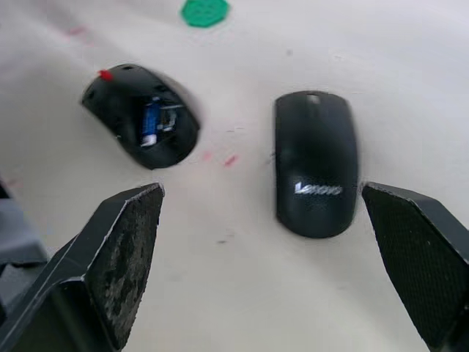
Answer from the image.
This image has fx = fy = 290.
Prompt: For a two-finger grasp, how wide is the glossy black mouse cover at (316, 154), in centimetres?
Response: 5.4 centimeters

